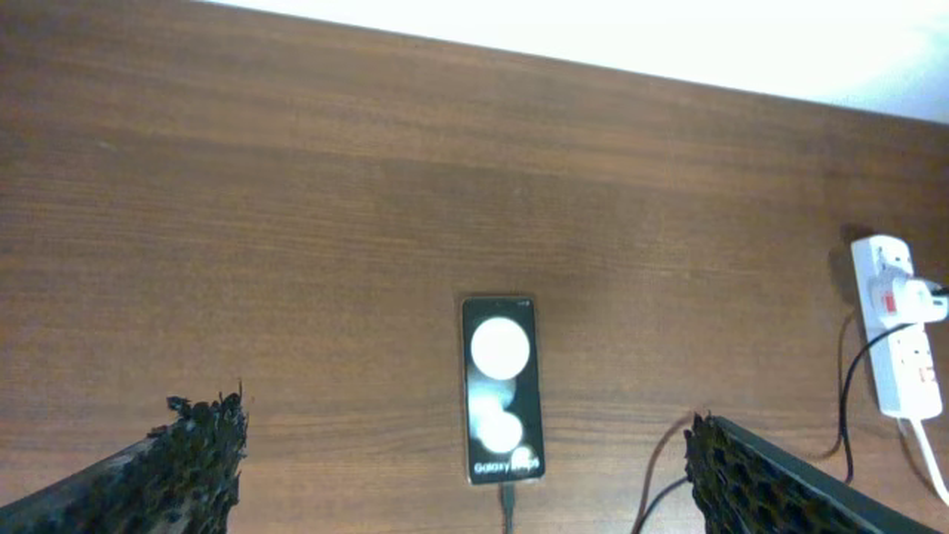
Question: What would the phone at pixel column 501, row 370 measure tip to tip in inches? Format: JSON
Answer: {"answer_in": 6.5}

Question: How much jaw opening does the phone at pixel column 501, row 370 require in inches? Format: JSON
Answer: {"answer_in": 2.8}

Question: In this image, which is closer: the socket at pixel column 900, row 355 or the phone at pixel column 501, row 370? Format: JSON
Answer: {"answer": "phone"}

